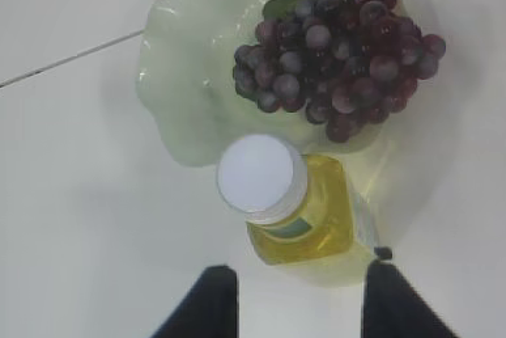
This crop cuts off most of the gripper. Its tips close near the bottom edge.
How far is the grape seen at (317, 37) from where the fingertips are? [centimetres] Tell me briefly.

34.8 centimetres, roughly.

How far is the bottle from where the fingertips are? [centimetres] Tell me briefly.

20.9 centimetres, roughly.

